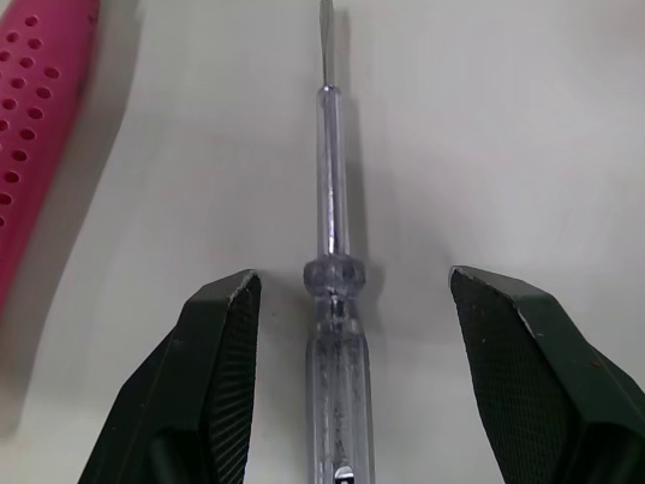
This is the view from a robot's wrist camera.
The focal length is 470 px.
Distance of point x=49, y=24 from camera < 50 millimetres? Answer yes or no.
no

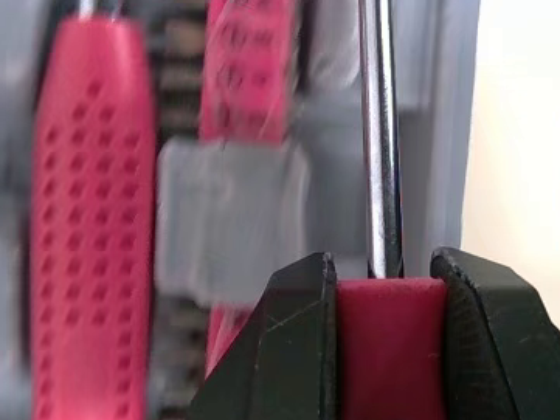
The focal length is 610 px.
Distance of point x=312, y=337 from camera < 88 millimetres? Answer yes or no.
yes

